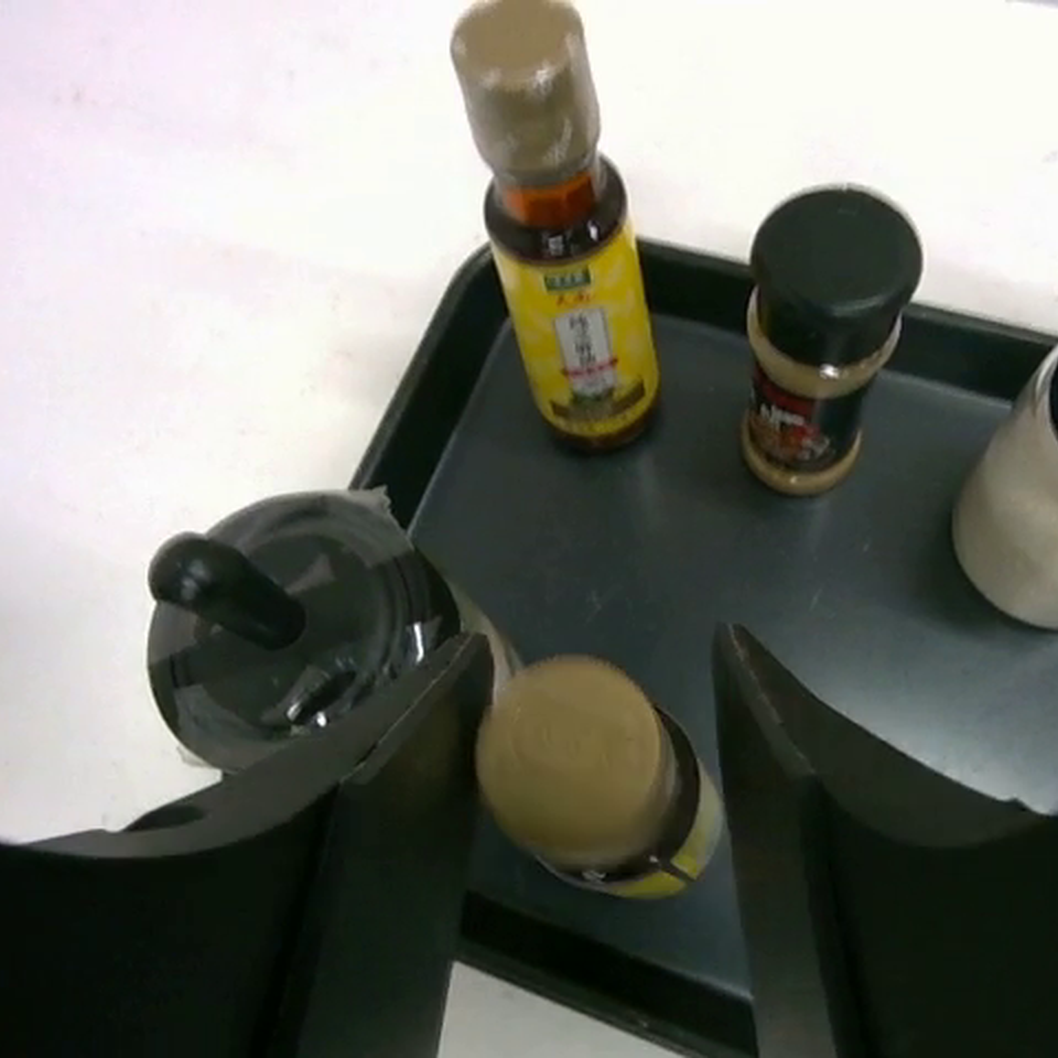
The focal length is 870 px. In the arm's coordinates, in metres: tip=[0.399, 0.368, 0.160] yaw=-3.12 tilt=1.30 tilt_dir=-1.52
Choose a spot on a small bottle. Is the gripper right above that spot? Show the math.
Small bottle: pixel (554, 203)
Where the gripper would land: (659, 774)
Offset right in the image ≈ -0.013 m
Offset up in the image ≈ 0.112 m
Image right, in the arm's axes = (cos(yaw), sin(yaw)) = (cos(-3.12), sin(-3.12)) = (-1.000, -0.022)
Image up, in the arm's axes = (-sin(yaw), cos(yaw)) = (0.022, -1.000)
Move = offset right * image right + offset up * image up = -0.013 * (-1.000, -0.022) + 0.112 * (0.022, -1.000) = (0.015, -0.112) m
Goal = tip + move = (0.399, 0.368) + (0.015, -0.112) = (0.414, 0.256) m
Distance to move = sqrt(0.015^2 + (-0.112)^2) = 0.113 m
Lined up (within 0.02 m)? 0.113 >= 0.02, so no
